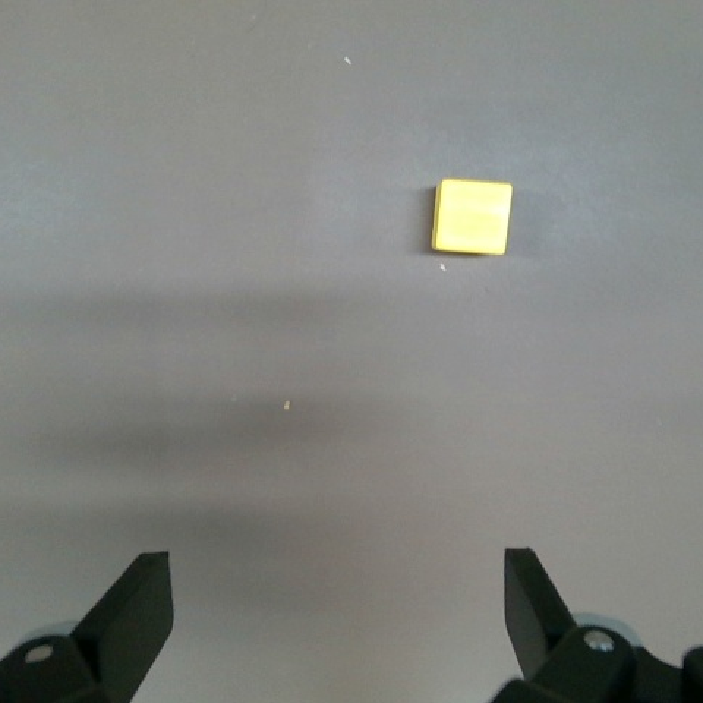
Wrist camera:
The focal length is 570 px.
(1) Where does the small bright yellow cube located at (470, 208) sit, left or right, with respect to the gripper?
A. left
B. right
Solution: B. right
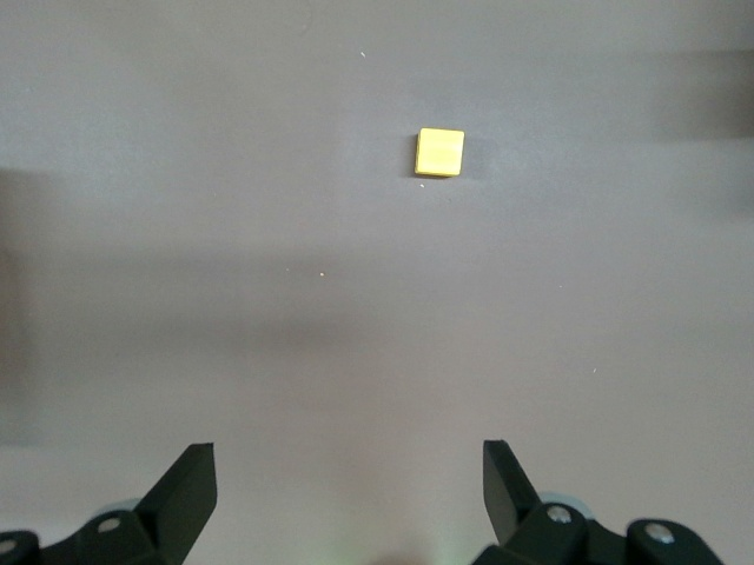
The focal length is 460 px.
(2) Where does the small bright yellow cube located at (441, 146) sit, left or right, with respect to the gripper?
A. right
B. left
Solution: A. right
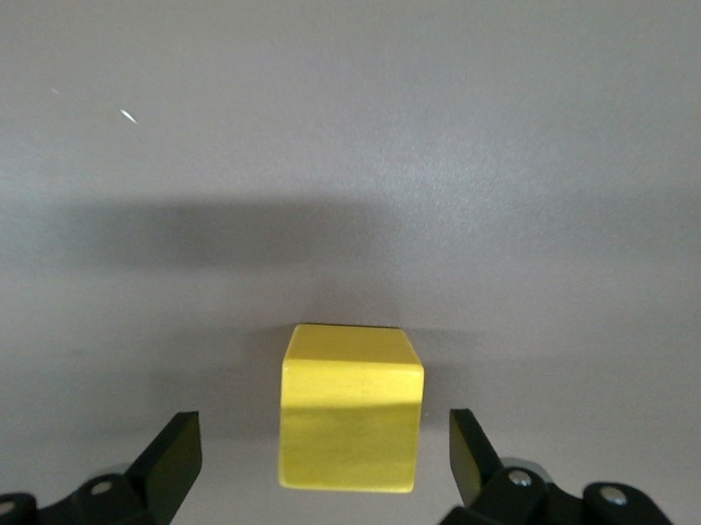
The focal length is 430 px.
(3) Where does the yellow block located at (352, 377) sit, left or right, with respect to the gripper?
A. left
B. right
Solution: B. right
